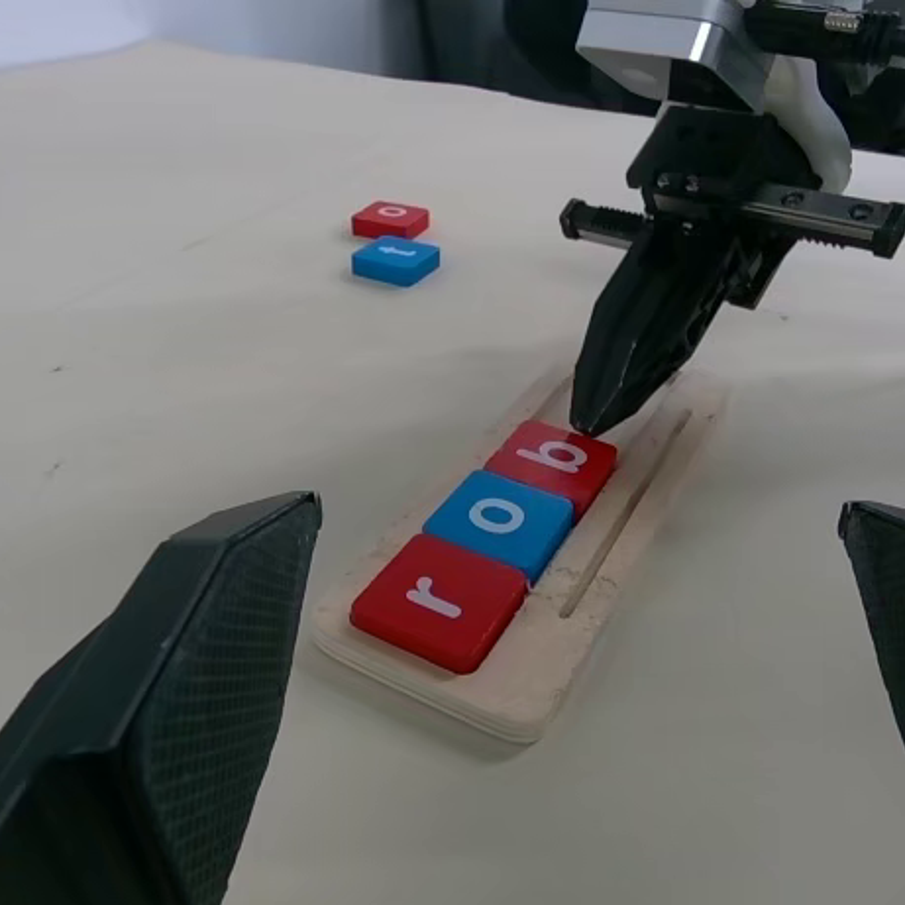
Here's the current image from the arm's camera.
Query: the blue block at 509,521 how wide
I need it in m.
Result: around 0.031 m
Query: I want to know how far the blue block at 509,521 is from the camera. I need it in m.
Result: around 0.194 m
